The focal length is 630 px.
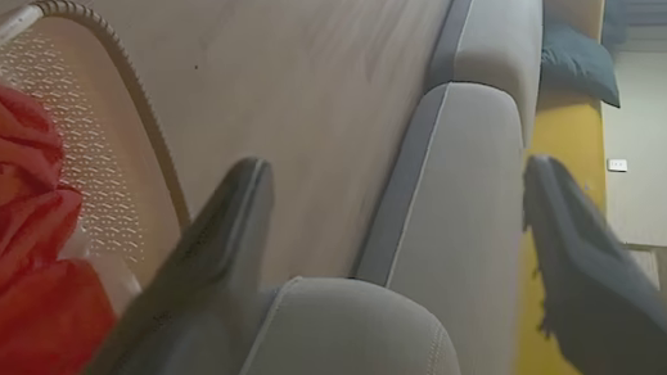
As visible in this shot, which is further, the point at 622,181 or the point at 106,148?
the point at 622,181

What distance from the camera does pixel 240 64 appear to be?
37.06 inches

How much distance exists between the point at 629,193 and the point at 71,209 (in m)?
2.55

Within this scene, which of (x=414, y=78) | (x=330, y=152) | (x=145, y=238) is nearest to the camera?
(x=145, y=238)

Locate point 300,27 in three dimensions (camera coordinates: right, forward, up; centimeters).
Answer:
(-6.2, 112.0, 28.9)

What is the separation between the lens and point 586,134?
2445 mm

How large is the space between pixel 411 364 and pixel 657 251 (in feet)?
6.71

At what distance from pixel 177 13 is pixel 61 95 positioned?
31.4cm

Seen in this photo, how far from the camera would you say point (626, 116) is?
9.837 feet

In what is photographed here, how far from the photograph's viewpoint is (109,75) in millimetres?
489

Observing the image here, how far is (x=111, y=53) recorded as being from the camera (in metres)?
0.47

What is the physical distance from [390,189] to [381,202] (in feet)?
0.14

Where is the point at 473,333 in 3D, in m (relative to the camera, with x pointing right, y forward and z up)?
(0.279, 1.274, -0.289)

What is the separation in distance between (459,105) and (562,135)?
0.84 metres

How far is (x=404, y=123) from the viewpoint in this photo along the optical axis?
1839 mm

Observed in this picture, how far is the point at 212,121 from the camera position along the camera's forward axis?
89.0cm

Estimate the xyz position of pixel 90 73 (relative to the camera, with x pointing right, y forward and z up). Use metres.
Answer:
(-0.182, 0.491, 0.087)

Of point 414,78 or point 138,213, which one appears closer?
point 138,213

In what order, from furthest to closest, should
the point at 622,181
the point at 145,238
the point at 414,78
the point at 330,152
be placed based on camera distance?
the point at 622,181 > the point at 414,78 > the point at 330,152 > the point at 145,238

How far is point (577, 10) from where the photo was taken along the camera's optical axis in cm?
281.2

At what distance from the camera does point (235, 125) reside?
0.94 metres

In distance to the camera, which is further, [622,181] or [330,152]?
[622,181]

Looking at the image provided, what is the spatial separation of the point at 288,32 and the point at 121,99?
0.62m
